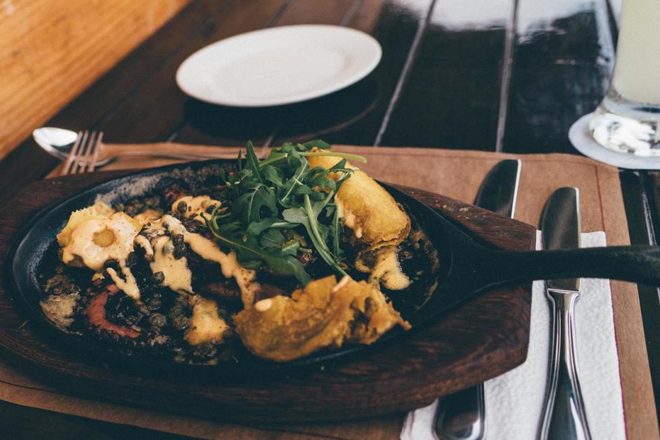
Is the camera more than 200 millimeters away from the white cloth napkin at column 531, row 388?
(A) No
(B) Yes
B
Between the food on skillet at column 236, row 263 and the white cloth napkin at column 531, row 388, how far is it?
(A) 42 millimeters
(B) 143 millimeters
(C) 263 millimeters
(D) 77 millimeters
B
How much farther from the viewer is point column 656, row 227 than point column 134, row 328?
(A) 68 millimeters
(B) 97 millimeters
A
